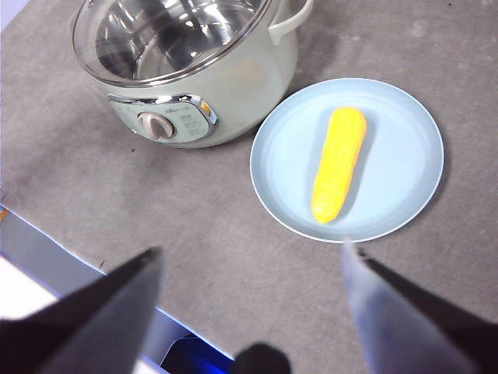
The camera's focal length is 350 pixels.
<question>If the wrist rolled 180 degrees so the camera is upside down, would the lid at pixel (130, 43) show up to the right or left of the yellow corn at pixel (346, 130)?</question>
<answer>right</answer>
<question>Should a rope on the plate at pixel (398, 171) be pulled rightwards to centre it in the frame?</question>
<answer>no</answer>
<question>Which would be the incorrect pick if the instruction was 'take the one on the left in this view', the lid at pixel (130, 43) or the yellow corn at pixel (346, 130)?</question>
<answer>the yellow corn</answer>
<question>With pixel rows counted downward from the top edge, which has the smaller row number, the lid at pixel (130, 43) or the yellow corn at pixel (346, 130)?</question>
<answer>the lid</answer>
